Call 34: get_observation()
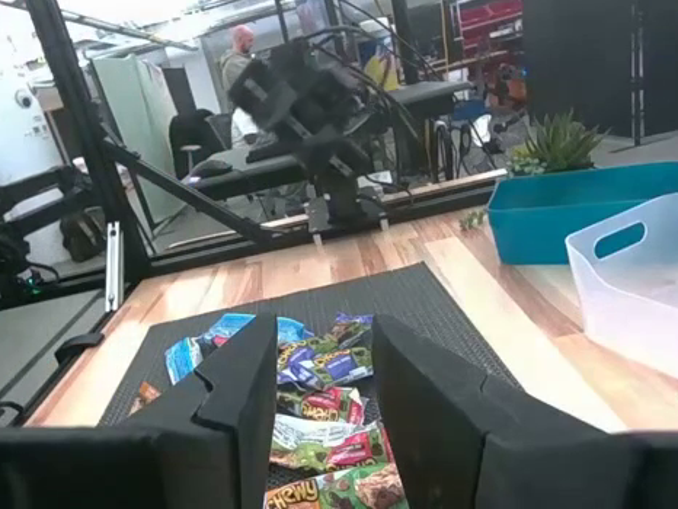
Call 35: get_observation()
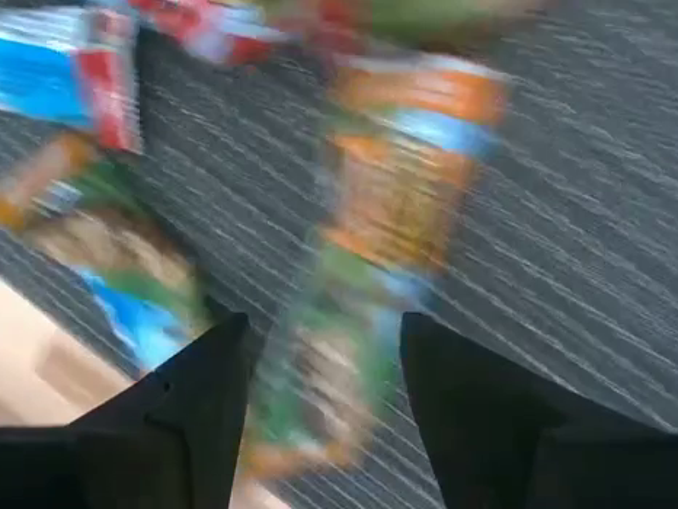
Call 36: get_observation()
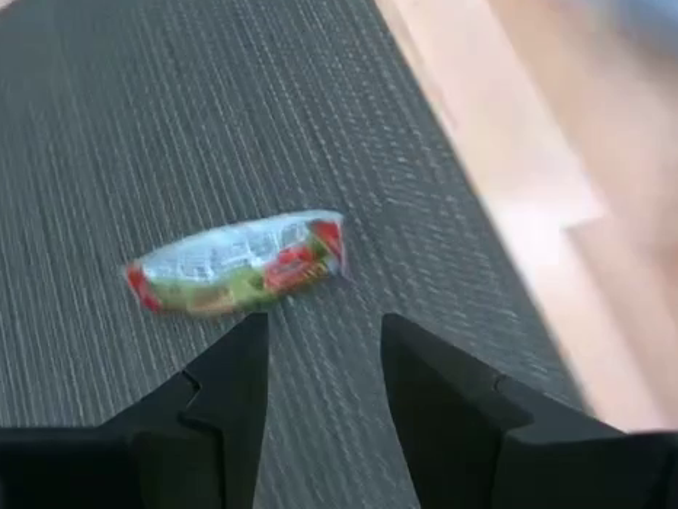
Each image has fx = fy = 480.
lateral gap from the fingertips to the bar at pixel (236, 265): left by 35 millimetres
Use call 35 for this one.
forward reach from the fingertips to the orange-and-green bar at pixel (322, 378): 27 millimetres
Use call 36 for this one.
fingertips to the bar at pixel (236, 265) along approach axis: 137 millimetres
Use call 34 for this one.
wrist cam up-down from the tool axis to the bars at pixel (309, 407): down by 175 millimetres
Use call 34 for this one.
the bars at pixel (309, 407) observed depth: 349 millimetres
